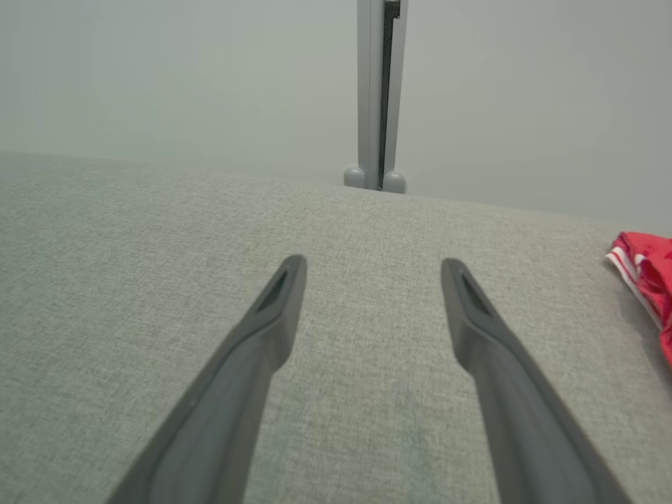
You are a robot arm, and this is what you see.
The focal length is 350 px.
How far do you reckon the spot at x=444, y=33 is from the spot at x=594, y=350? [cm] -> About 44.4 centimetres apart.
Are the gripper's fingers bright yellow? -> No, the gripper's fingers are grey.
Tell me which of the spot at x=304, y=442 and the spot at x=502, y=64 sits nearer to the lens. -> The closer one is the spot at x=304, y=442.
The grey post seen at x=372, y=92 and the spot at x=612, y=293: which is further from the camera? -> The grey post seen at x=372, y=92 is the farther one.
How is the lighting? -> The lighting is soft and even, without harsh shadows.
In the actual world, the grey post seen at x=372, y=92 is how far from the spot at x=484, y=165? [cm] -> Approximately 21.2 centimetres.
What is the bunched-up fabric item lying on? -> the grey cloth-like surface
